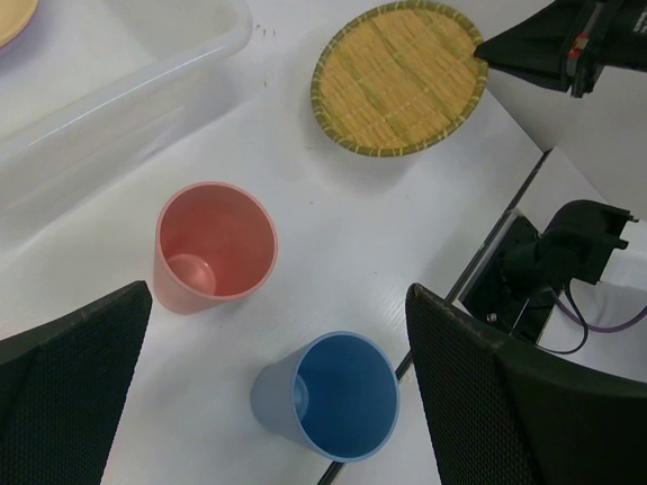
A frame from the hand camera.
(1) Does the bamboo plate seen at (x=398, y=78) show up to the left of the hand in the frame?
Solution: no
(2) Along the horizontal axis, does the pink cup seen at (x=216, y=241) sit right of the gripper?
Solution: no
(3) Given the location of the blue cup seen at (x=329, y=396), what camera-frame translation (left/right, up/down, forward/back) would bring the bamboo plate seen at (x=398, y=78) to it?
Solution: left by 7.6 centimeters, then down by 30.4 centimeters, then back by 5.8 centimeters
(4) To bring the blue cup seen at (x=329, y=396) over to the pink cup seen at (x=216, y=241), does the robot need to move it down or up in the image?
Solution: up
